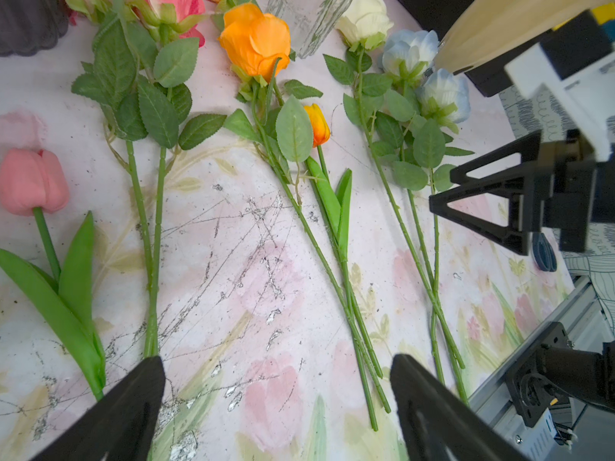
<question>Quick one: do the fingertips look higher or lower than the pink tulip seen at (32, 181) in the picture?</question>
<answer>Lower.</answer>
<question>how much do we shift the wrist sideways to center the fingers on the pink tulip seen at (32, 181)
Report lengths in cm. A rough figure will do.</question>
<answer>Left by 16 cm.</answer>
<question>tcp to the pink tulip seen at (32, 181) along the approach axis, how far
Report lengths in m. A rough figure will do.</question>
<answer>0.10 m.</answer>
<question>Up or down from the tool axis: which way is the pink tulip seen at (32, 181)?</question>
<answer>Up.</answer>
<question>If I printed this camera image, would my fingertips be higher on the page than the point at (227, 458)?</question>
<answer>Yes.</answer>
